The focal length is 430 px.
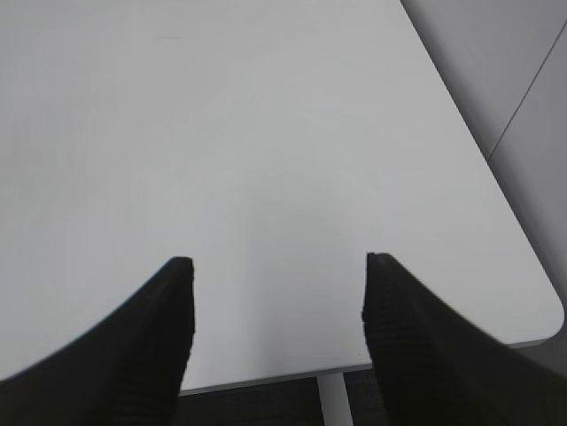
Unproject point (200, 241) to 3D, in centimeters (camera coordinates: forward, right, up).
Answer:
(39.7, -7.7, -4.1)

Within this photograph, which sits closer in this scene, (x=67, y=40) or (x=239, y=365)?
(x=239, y=365)

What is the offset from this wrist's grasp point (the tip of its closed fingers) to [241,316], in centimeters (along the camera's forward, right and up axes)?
(23.5, -3.5, -7.2)

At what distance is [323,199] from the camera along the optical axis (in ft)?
1.41

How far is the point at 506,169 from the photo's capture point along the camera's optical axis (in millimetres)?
473

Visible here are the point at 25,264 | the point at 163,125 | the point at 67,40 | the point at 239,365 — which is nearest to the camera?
the point at 239,365

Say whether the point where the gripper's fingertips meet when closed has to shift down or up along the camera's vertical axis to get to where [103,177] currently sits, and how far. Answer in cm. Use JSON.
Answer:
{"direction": "up", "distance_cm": 4.4}

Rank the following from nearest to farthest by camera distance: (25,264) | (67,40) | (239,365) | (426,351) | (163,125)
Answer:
1. (426,351)
2. (239,365)
3. (25,264)
4. (163,125)
5. (67,40)

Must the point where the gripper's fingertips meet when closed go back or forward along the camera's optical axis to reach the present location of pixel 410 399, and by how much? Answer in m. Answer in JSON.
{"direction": "back", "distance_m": 0.034}

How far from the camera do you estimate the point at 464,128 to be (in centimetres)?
49.8

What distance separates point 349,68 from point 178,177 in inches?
10.47

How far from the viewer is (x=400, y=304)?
0.09 m

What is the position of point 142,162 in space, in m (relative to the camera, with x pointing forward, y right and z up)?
(0.450, -0.148, 0.035)

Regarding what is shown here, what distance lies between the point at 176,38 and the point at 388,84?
0.28 metres

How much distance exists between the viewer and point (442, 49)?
0.59 m

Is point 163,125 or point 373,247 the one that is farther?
point 163,125

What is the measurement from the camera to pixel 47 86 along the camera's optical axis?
51.5 cm

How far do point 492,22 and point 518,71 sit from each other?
75mm

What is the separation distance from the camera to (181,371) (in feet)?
0.35

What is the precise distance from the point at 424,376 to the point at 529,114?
428 mm

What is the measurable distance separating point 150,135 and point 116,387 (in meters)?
0.44

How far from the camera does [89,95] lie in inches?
19.99

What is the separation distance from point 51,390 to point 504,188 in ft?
1.62

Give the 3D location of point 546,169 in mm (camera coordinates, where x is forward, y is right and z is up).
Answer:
(416, 247, 26)

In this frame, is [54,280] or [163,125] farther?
[163,125]

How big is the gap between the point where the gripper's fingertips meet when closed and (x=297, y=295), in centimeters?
25.4

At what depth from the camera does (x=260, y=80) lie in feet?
1.76
